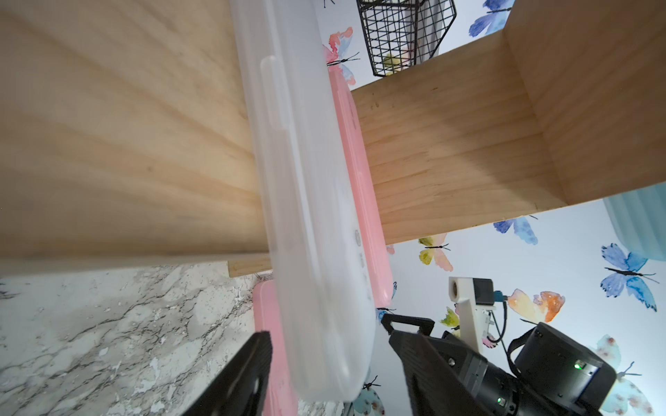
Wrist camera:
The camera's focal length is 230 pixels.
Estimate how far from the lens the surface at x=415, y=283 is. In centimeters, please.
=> approx. 66.1 centimeters
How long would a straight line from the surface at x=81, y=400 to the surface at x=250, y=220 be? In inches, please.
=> approx. 9.3 inches
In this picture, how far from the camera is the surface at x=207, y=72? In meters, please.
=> approx. 0.075 meters
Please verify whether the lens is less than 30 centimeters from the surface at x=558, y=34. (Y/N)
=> Y
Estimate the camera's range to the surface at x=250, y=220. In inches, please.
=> approx. 3.2 inches
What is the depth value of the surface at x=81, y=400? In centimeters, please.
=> approx. 17.9 centimeters
